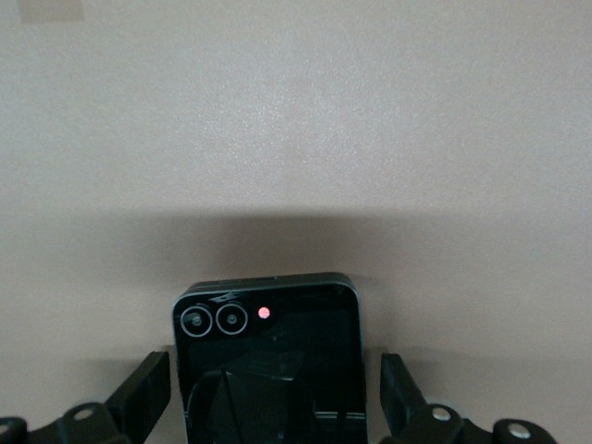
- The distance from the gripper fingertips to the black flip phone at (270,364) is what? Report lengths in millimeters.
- approx. 35 millimeters
